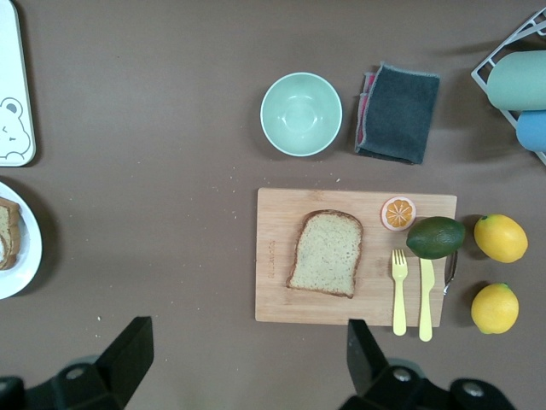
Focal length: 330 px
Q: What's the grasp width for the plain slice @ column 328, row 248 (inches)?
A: 4.2 inches
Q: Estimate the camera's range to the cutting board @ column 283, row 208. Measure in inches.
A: 21.7 inches
